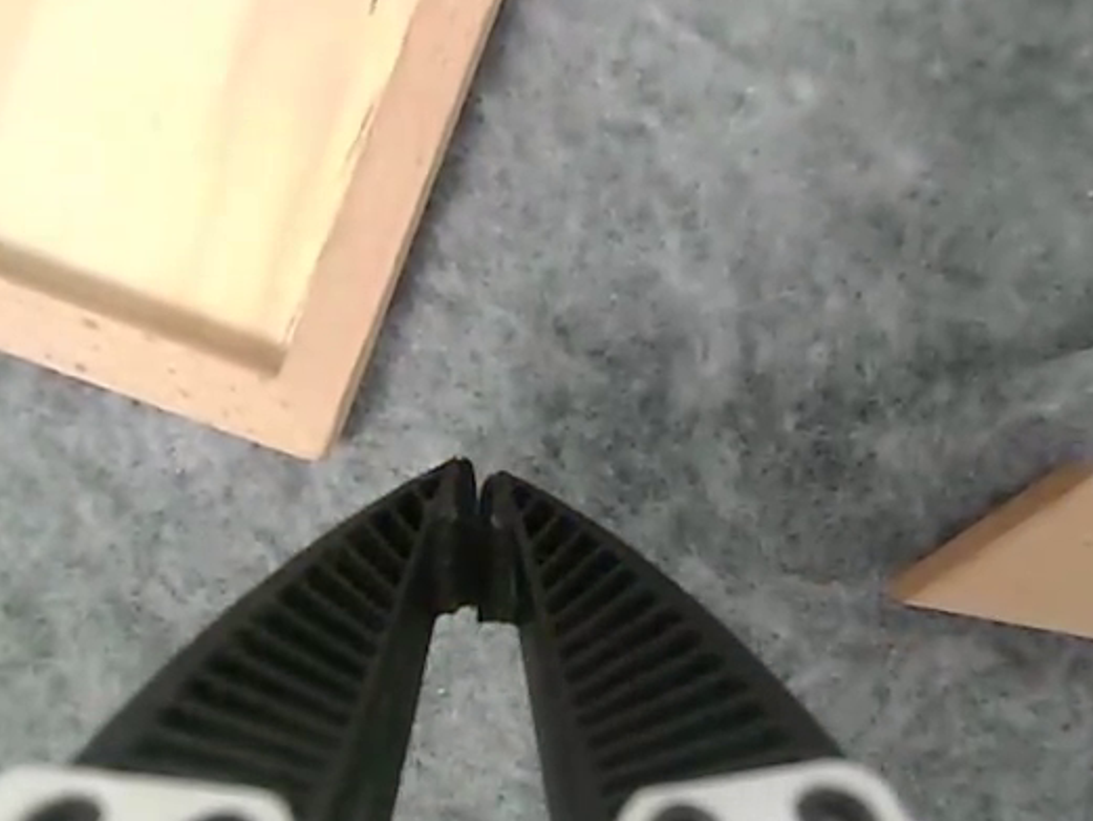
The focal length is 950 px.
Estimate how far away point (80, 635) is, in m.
0.141
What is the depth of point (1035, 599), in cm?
13.8
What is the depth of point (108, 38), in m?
0.135
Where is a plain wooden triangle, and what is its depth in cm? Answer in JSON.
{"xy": [1052, 561], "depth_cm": 13.8}
